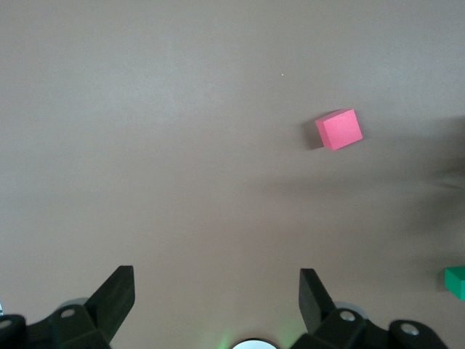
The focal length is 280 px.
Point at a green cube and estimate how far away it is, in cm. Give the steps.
Location: (454, 274)
Edge pixels: (454, 267), (454, 294)
Size in the image = 294 − 267 = 27 px
Physical size ≈ 5.8 cm
Depth = focal length × physical size ÷ size in the image = 280 × 5.8 ÷ 27 = 60.1 cm
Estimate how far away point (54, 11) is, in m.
0.551
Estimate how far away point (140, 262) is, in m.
0.673
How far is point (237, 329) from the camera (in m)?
0.706
